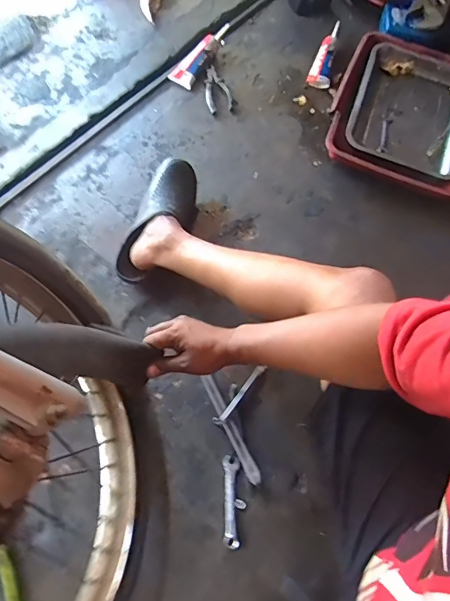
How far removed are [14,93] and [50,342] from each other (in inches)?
34.27

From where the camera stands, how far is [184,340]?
1.764ft

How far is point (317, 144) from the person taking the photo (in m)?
1.003

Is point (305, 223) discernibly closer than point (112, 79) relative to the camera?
Yes

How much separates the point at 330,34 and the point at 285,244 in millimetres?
655

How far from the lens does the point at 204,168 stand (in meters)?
0.948

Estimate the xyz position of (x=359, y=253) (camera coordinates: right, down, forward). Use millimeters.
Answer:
(295, -103, 914)

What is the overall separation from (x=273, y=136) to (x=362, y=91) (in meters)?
0.237

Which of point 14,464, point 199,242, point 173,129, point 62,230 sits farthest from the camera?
point 173,129

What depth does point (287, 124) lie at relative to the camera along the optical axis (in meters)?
1.021

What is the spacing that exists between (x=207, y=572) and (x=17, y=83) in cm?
116.1

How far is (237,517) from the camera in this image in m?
0.697

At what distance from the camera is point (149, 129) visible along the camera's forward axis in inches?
39.47

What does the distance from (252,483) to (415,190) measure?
2.437ft

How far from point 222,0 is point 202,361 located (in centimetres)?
116.6

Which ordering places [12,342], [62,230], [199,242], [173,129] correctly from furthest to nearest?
[173,129] > [62,230] > [199,242] > [12,342]

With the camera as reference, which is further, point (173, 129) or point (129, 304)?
point (173, 129)

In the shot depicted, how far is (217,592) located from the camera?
686 mm

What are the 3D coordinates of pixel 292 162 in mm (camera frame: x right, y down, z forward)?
(160, -326, 990)

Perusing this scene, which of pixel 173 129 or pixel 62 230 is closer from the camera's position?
pixel 62 230

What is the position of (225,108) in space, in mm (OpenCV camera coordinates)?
(2, -475, 1031)

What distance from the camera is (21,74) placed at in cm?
105.3

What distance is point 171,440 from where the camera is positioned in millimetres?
744
